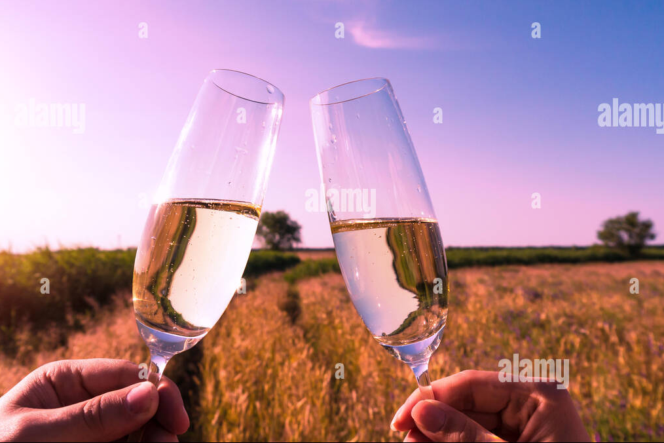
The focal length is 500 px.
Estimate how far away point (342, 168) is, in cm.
20.0
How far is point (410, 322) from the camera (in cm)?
19.1
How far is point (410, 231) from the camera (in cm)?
19.3
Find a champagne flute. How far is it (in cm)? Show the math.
Position in the image: (204, 215)
Edges: (133, 440), (247, 74)
Size in the image = sqrt((247 - 133)^2 + (440 - 74)^2) = 383 px
Actual size: about 15.0 cm
Depth = focal length * actual size / size in the image = 500 * 15.0 / 383 = 19.6 cm
